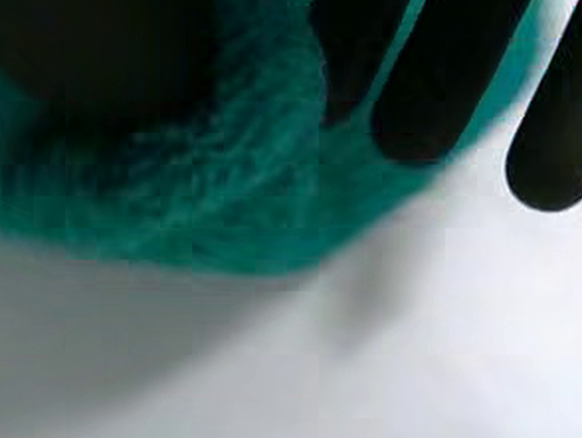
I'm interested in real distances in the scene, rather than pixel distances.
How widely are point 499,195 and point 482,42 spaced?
0.350 ft

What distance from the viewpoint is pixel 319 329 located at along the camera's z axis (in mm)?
160

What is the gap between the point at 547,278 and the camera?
224mm

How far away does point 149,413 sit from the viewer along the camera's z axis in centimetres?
12.9

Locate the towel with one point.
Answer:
(183, 187)

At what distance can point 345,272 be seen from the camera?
0.568 ft

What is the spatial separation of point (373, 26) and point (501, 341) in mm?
99

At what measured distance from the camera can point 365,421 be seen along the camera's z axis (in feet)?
0.51

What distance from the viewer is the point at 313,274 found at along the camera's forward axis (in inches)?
6.55

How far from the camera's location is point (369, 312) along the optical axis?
172 millimetres

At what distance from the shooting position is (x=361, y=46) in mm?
132

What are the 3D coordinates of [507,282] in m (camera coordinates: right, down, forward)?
(0.059, 0.017, 0.210)

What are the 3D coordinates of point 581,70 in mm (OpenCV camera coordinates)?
(45, -23, 119)

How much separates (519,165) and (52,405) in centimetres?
8.3

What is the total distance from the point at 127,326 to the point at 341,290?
0.05 meters
